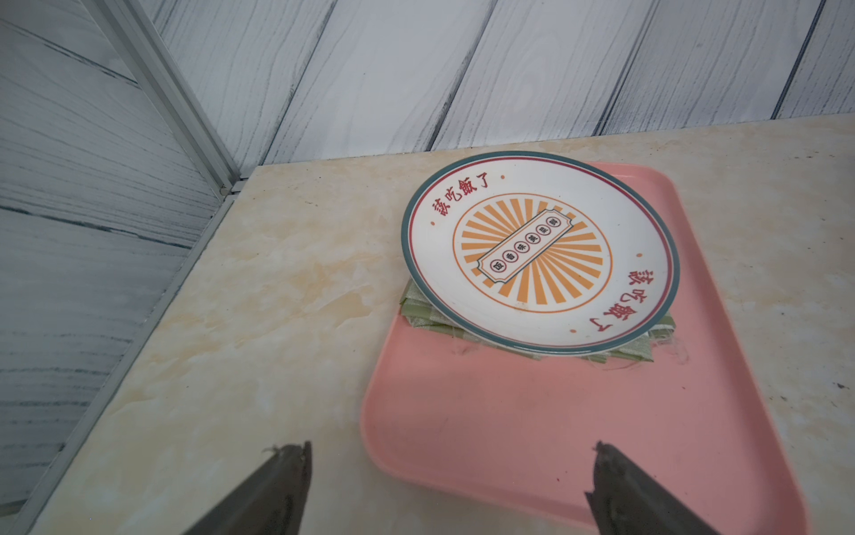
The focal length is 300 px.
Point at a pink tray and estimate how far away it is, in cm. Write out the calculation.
Location: (509, 440)
Endpoints: (394, 476), (735, 333)
Apparent size = sqrt((735 - 394)^2 + (476 - 333)^2) = 370 px
Physical size: about 22.2 cm
Depth = focal length * physical size / apparent size = 300 * 22.2 / 370 = 18.0 cm
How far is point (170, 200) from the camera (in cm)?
34.7
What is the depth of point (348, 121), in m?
0.379
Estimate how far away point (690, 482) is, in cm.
15.1
